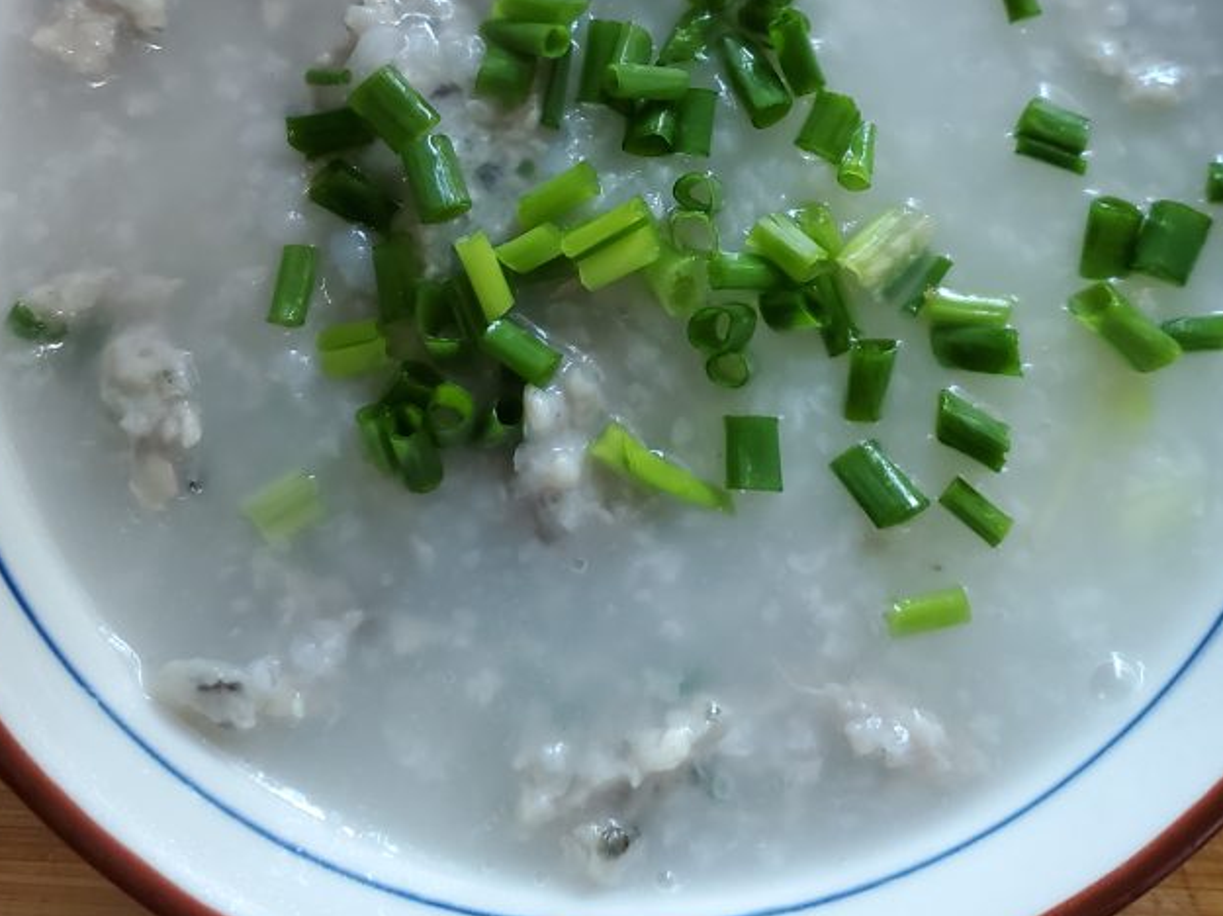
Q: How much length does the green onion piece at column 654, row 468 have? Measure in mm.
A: 16
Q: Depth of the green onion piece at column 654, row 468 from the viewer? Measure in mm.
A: 274
